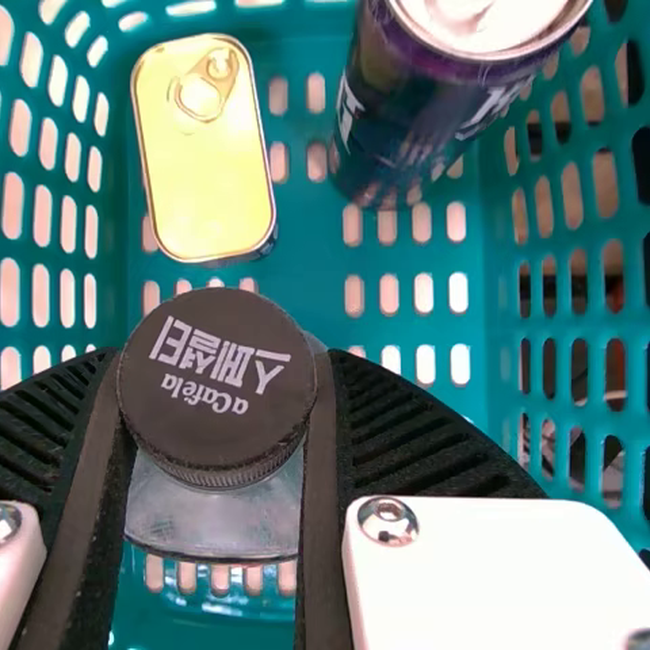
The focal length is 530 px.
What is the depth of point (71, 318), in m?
0.239
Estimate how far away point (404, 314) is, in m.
0.276
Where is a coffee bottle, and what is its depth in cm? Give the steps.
Position in the image: (217, 386)
Opposite edges: (217, 289), (217, 561)
Apparent size = 561 - 289 = 272 px
Real size ≈ 5.8 cm
Depth = focal length · real size / apparent size = 530 · 5.8 / 272 = 11.3 cm
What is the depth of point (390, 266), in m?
0.277
